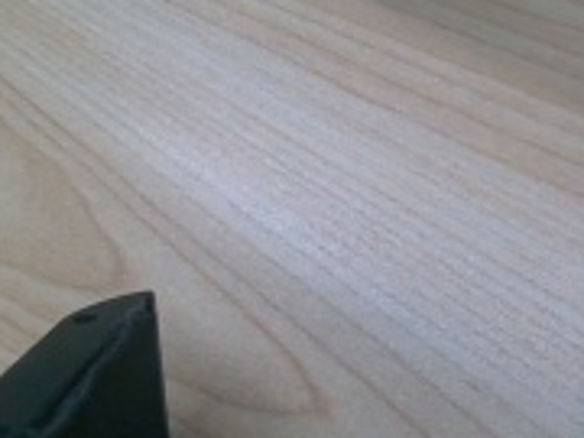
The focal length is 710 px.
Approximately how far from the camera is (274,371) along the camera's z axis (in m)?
0.11

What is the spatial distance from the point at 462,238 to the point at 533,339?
0.02m

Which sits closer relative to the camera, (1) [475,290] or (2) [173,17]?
(1) [475,290]

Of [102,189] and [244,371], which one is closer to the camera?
[244,371]

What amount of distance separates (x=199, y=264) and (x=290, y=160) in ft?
0.09

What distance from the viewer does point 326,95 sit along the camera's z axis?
5.47 inches

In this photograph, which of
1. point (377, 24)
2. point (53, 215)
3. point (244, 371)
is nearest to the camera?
point (244, 371)

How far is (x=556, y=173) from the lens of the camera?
0.12 meters

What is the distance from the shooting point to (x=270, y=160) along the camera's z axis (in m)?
0.13

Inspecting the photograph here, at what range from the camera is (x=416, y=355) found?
10.7cm

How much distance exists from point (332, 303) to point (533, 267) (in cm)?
3.4

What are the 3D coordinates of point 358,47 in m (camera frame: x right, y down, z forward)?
(0.014, -0.035, 0.145)

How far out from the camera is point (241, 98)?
14.0 centimetres

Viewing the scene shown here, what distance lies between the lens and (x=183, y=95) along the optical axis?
5.61 inches

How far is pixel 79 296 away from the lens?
11.9 cm

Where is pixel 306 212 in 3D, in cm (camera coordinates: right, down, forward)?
(0.3, -0.1, 12.4)

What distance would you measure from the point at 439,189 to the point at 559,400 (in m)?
0.04

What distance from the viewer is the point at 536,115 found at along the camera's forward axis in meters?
0.13

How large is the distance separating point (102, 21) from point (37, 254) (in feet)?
0.19

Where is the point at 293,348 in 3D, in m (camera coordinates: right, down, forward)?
(0.000, 0.020, 0.110)

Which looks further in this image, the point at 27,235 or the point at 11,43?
the point at 11,43

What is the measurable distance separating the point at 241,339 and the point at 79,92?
64mm

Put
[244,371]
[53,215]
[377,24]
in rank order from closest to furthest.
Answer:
[244,371]
[53,215]
[377,24]
